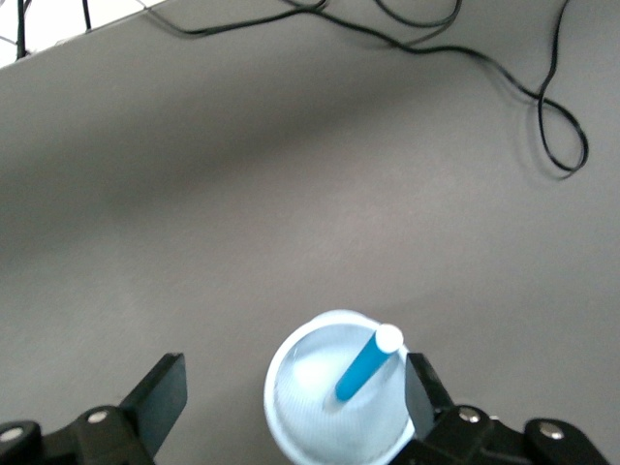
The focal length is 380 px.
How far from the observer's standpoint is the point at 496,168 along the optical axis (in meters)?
0.334

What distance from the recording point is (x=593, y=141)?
33.4 centimetres

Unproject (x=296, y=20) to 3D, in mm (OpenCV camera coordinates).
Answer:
(-15, -209, 365)

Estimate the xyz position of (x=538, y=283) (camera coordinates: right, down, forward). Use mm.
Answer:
(192, 42, 316)

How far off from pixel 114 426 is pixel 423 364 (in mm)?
101

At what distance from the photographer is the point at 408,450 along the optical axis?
0.274 ft

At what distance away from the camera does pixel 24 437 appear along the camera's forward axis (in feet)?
0.313

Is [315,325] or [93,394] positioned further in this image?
[93,394]

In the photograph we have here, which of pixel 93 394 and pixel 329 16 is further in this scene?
pixel 329 16

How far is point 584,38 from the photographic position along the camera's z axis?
35.1cm

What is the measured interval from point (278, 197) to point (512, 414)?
26.6 cm

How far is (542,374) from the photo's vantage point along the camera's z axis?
1.000 ft

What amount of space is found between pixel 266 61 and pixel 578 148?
0.298 m

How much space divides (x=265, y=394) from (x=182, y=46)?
0.331m

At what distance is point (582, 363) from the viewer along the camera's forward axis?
12.01 inches

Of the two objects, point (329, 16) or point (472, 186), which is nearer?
point (472, 186)

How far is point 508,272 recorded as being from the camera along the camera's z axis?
31.9cm

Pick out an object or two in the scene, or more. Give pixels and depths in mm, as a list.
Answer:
- blue cup [310,412]: 278 mm
- blue marker [363,368]: 221 mm
